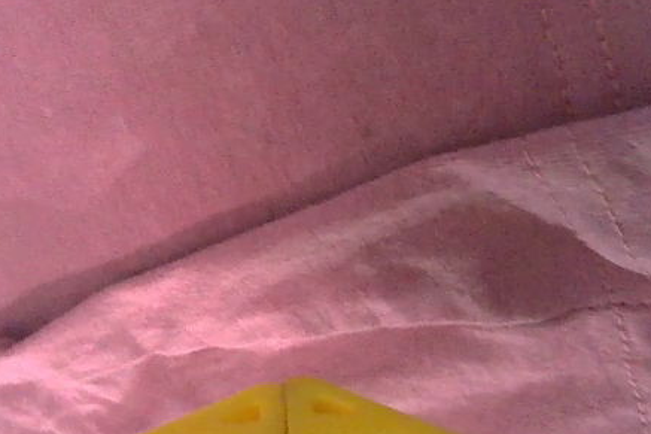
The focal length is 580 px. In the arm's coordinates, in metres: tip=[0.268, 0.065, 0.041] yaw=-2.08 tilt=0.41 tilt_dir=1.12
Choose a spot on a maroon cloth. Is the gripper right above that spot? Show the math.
Maroon cloth: pixel (97, 49)
Spot straight below the gripper: (340, 308)
Error right in the picture ≈ -0.050 m
Error up in the picture ≈ 0.048 m
Picture right, in the arm's axes = (cos(yaw), sin(yaw)) = (cos(-2.08), sin(-2.08)) = (-0.487, -0.873)
Picture up, in the arm's axes = (-sin(yaw), cos(yaw)) = (0.873, -0.487)
Move = error right · picture right + error up · picture up = -0.050 · (-0.487, -0.873) + 0.048 · (0.873, -0.487) = (0.066, 0.020) m
Target = tip + move = (0.268, 0.065) + (0.066, 0.020) = (0.334, 0.085) m
Length of the move = √(0.066² + 0.020²) = 0.069 m
Lined up (within 0.02 m)? 0.069 ≥ 0.02, so no
